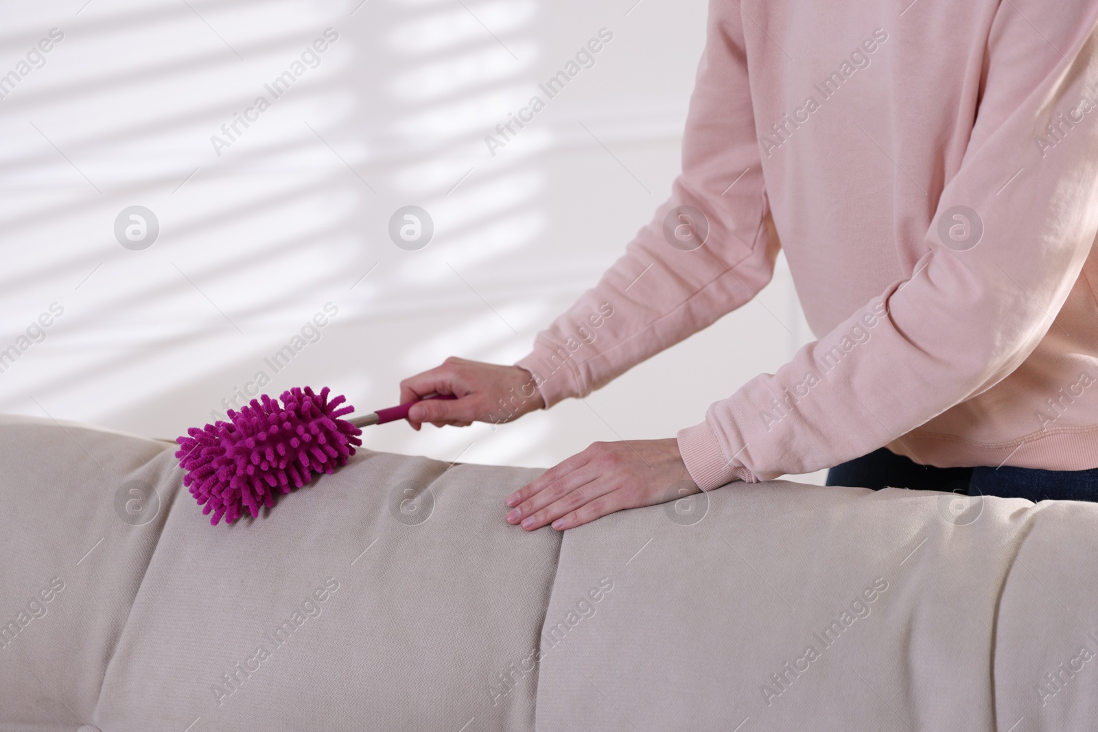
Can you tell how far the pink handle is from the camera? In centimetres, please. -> 133.6
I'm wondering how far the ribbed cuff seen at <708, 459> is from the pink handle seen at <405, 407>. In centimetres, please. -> 33.5
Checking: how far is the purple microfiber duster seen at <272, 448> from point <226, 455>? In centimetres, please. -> 4.1
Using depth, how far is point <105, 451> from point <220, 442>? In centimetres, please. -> 15.4
